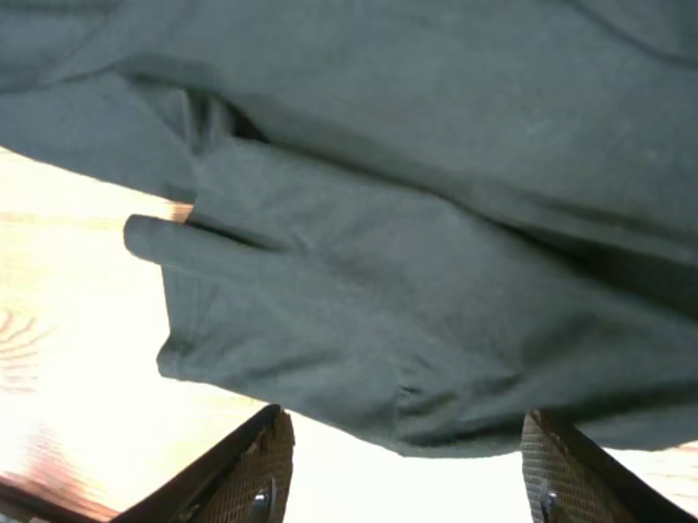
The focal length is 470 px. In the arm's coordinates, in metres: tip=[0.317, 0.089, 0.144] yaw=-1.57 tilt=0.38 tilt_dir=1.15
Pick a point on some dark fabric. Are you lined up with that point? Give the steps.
Dark fabric: pixel (531, 195)
Spot straight below the gripper: (514, 251)
Gap right in the image ≈ 0.006 m
Gap up in the image ≈ 0.028 m
Image right, in the arm's axes = (cos(yaw), sin(yaw)) = (cos(-1.57), sin(-1.57)) = (0.001, -1.000)
Image up, in the arm's axes = (-sin(yaw), cos(yaw)) = (1.000, 0.001)
Move = gap right · image right + gap up · image up = 0.006 · (0.001, -1.000) + 0.028 · (1.000, 0.001) = (0.028, -0.006) m
Target = tip + move = (0.317, 0.089) + (0.028, -0.006) = (0.345, 0.083) m
Distance to move = √(0.028² + (-0.006)²) = 0.029 m
Lined up (within 0.02 m)? 0.029 ≥ 0.02, so no
